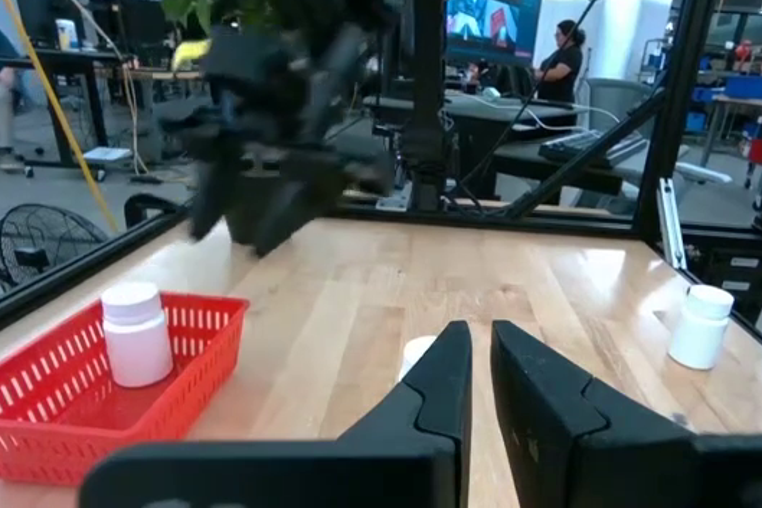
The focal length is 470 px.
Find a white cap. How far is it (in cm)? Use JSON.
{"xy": [130, 300], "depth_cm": 31.3}
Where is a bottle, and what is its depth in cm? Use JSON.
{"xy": [139, 354], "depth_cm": 32.7}
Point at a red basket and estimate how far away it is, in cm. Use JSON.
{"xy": [41, 428], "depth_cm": 23.7}
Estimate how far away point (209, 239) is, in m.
0.63
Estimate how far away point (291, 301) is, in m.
0.49
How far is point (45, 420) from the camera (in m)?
0.30
